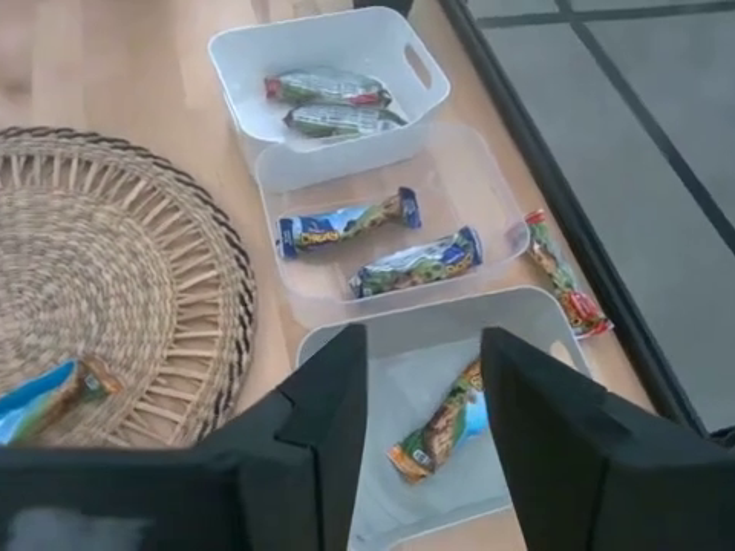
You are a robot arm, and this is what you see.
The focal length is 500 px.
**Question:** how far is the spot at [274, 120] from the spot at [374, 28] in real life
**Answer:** 137 millimetres

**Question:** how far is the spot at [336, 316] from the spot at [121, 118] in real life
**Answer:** 297 millimetres

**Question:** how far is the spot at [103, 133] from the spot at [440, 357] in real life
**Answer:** 381 millimetres

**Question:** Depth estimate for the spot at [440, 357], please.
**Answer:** 407 millimetres

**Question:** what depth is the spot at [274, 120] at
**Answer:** 498 millimetres

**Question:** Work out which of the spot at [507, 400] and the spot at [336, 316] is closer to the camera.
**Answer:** The spot at [507, 400]

